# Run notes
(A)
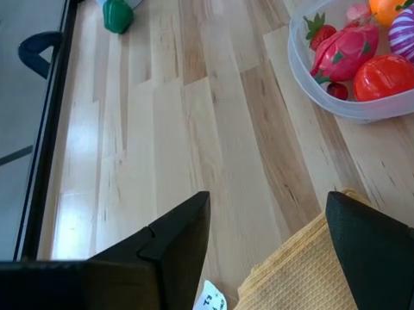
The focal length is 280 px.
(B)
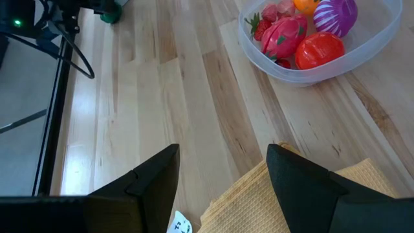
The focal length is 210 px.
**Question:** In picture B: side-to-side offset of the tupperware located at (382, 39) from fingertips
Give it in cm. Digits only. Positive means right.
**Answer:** +18.7

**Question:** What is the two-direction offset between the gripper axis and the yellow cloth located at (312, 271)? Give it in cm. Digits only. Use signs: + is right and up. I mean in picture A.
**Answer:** [+3.8, -9.7]

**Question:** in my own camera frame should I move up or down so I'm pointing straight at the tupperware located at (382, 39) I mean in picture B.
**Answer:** up

